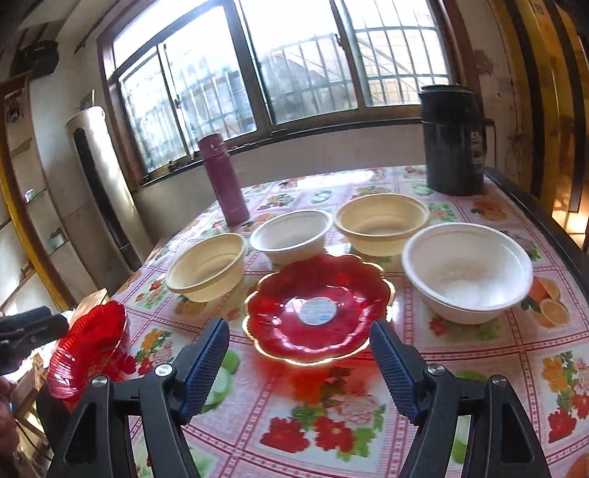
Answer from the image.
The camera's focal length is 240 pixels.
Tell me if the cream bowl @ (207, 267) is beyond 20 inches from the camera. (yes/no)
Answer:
no
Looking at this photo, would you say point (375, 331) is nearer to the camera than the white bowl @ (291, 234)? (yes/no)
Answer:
yes
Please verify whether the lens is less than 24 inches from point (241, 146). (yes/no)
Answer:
no
